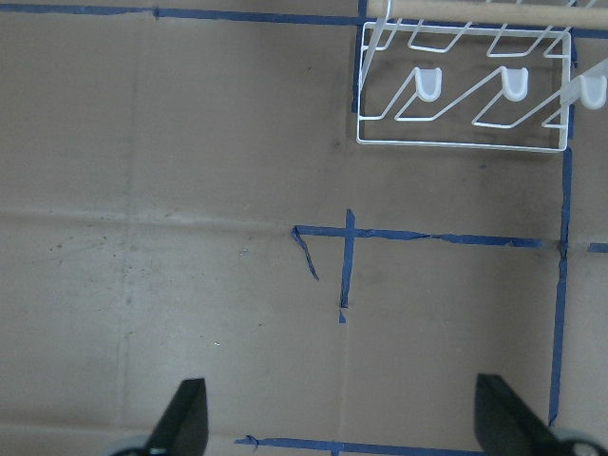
What is the distance between the camera and the spot at pixel (99, 233), in centimeters? No need to be exact.
=> Around 50cm
Estimate the distance from the camera to the spot at pixel (86, 431). (Unit: centimeters) No need to be exact.
=> Around 50cm
In this picture, how far from the camera is the spot at pixel (3, 40), in centimeters? No need to be exact.
=> Around 51cm
Please tell me the depth of the spot at pixel (530, 32) as seen from the camera. (Unit: centimeters) No need to be exact.
=> Around 48cm
So how far away from us is the spot at pixel (45, 392) in this picture, in centimeters? No need to be exact.
=> Around 50cm
How far does the spot at pixel (372, 301) lie from the point of view of this shot, in centimeters? No need to be exact.
=> Around 49cm
